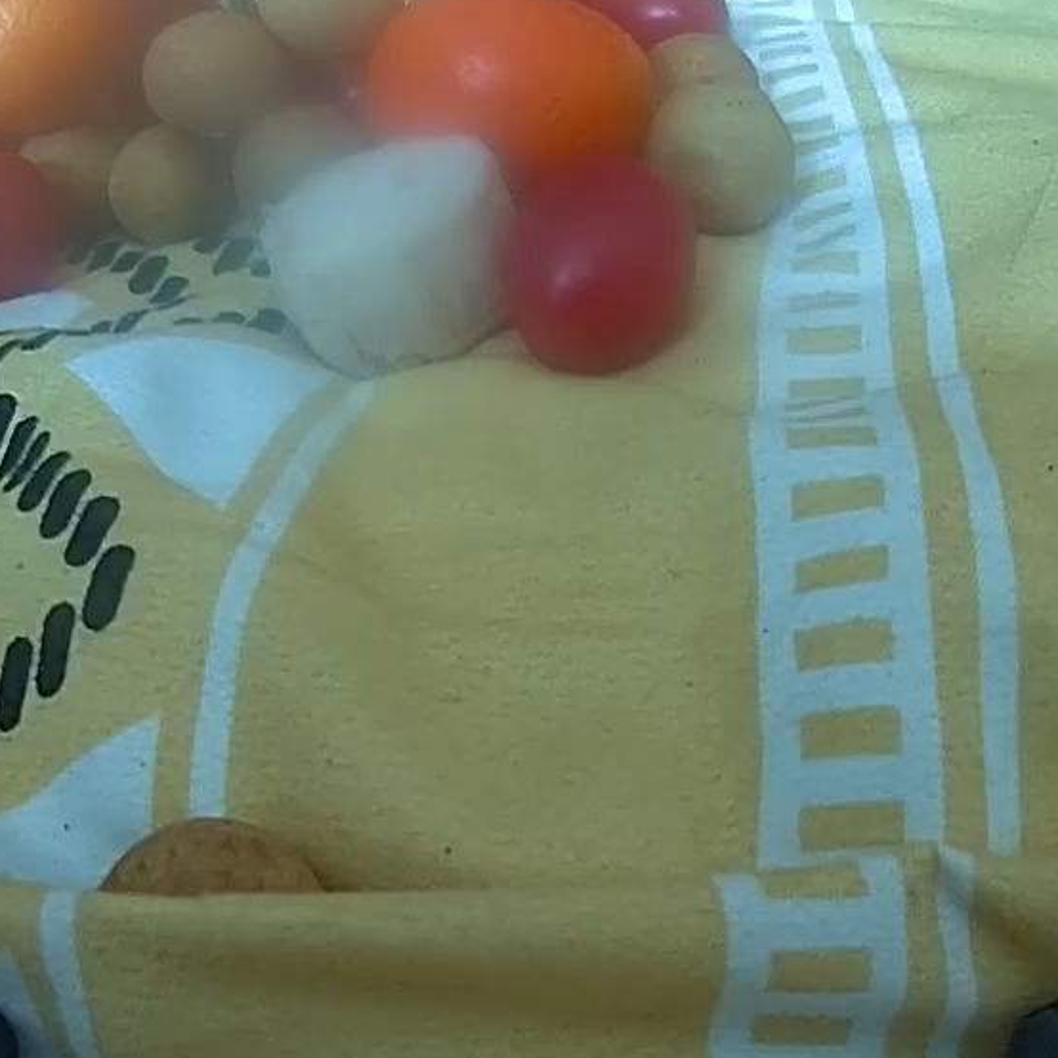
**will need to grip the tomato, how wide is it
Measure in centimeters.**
About 2.6 cm.

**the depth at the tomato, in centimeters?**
About 14.4 cm.

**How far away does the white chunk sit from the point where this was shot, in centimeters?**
About 14.9 cm.

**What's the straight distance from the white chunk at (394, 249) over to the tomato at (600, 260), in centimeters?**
About 2.8 cm.

